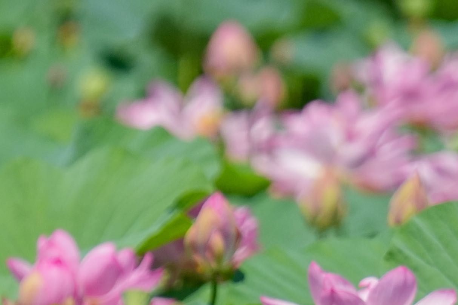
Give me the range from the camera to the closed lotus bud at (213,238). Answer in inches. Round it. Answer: 77in
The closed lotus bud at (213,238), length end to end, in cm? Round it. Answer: 12cm
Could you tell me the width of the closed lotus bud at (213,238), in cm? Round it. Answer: 7cm
